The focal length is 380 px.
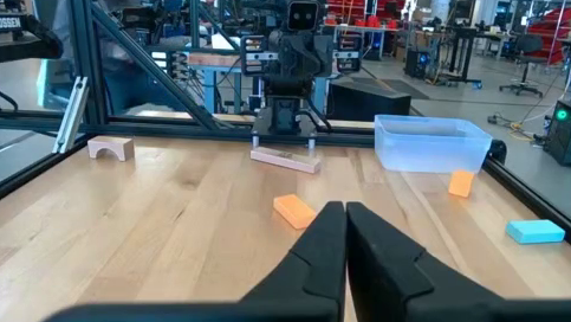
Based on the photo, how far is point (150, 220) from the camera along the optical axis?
47.6 cm

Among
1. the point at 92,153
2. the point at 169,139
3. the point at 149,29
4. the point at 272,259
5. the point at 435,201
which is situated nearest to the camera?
the point at 272,259

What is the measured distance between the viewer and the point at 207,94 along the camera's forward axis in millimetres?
2223

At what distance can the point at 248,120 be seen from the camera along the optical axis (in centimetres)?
89.6

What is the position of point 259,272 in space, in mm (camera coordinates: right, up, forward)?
(-25, -112, 389)

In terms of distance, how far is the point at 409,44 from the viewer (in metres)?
4.43

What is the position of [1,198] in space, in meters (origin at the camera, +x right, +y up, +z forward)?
(-0.363, -0.048, 0.517)

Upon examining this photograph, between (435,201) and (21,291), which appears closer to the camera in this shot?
(21,291)

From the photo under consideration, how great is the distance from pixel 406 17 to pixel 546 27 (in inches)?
61.39

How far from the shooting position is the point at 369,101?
110.67 inches

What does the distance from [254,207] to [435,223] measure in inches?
9.42

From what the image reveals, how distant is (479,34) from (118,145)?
4.55m

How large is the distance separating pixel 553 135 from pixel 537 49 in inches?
51.22

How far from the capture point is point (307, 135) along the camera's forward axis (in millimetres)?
754

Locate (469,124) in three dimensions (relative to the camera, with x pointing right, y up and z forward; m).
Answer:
(0.356, 0.069, 0.715)

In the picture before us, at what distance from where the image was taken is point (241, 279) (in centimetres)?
37.9

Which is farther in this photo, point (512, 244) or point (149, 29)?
point (149, 29)

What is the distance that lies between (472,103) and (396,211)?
3.97 m

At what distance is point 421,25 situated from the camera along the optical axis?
435.4cm

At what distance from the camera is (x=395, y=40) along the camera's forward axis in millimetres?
4634

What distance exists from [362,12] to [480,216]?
431.2 cm

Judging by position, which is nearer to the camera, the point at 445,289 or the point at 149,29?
the point at 445,289

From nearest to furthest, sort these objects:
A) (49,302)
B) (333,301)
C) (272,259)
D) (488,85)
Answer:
(333,301) < (49,302) < (272,259) < (488,85)
